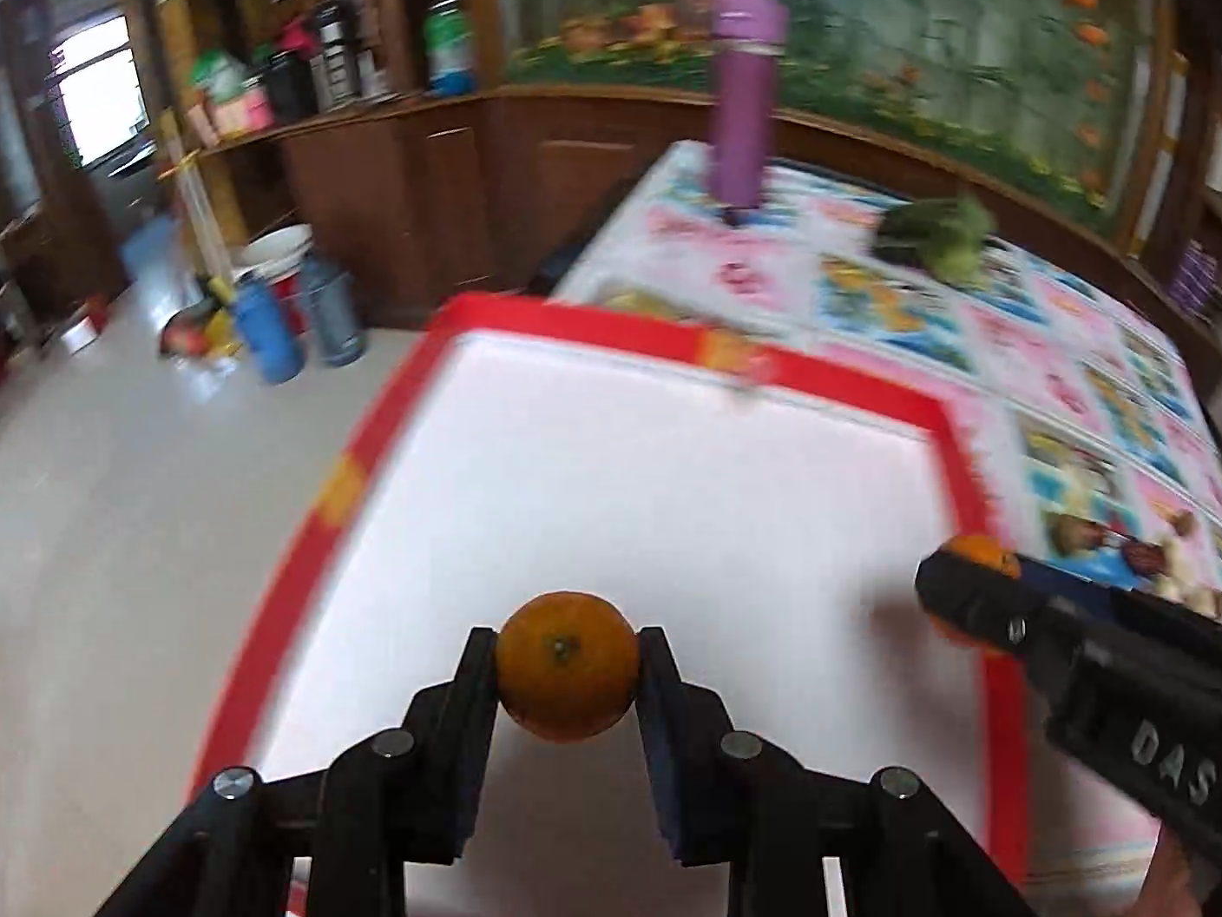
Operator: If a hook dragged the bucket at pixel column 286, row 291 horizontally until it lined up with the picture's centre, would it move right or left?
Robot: right
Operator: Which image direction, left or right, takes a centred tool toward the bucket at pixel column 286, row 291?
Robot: left
